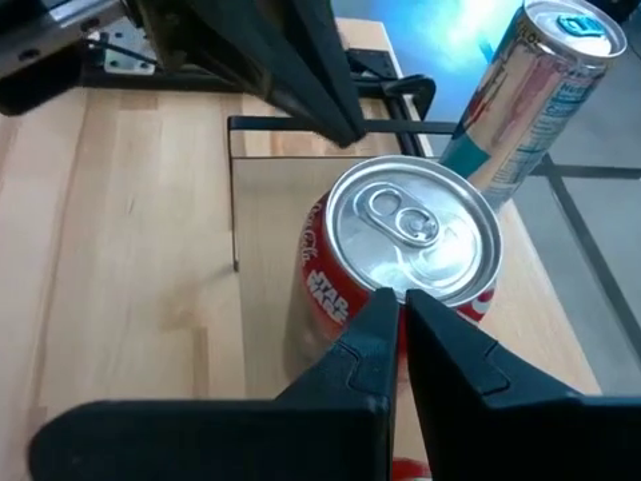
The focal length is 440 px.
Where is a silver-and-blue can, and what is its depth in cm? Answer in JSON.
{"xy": [562, 44], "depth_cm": 19.1}
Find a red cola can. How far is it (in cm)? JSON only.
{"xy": [402, 234], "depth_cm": 13.4}
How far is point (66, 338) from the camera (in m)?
0.337
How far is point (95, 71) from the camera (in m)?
0.475
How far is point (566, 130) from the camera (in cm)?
213.7
